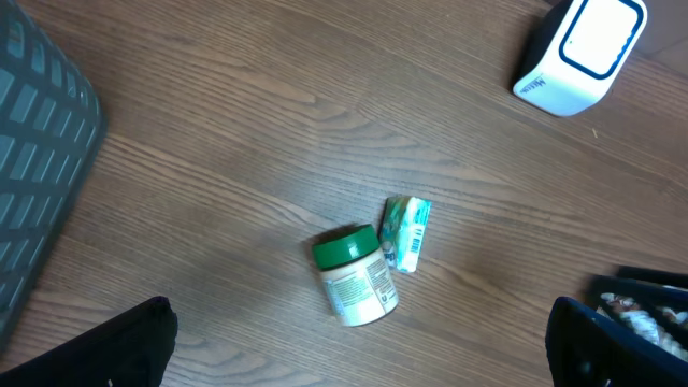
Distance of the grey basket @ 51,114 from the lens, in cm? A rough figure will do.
Roughly 25 centimeters
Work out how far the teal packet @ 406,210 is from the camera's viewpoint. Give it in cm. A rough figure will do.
Roughly 36 centimeters
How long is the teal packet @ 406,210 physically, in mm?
Roughly 72 millimeters
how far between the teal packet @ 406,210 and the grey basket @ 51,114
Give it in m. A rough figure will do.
Roughly 0.30 meters
